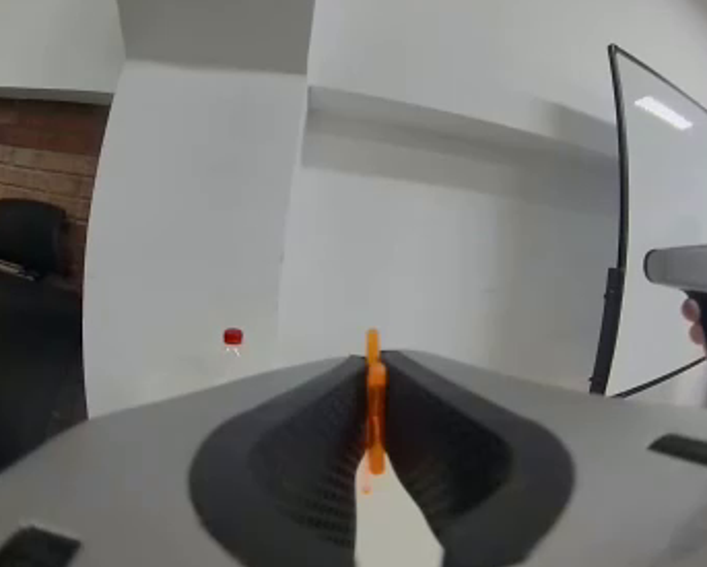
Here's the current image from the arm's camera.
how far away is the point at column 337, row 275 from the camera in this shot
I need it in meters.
Roughly 0.756 meters.
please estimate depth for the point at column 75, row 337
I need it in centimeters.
That's 64.7 centimeters.
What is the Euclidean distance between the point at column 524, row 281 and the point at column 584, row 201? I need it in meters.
I get 0.381 meters.
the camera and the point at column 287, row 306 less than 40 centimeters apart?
no
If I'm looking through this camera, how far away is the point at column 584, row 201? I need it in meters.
Roughly 0.898 meters.
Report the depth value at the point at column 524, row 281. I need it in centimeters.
The point at column 524, row 281 sits about 88.0 centimeters away.
